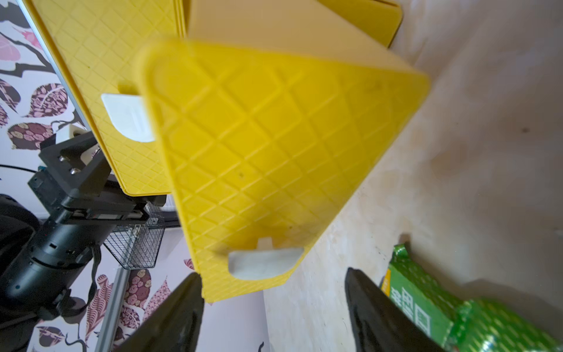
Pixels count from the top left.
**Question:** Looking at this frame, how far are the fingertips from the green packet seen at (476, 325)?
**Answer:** My estimate: 96 mm.

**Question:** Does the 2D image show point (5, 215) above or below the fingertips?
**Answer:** Point (5, 215) appears above the fingertips in the 2D image.

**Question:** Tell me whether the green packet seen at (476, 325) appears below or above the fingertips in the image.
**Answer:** The green packet seen at (476, 325) appears below the fingertips in the image.

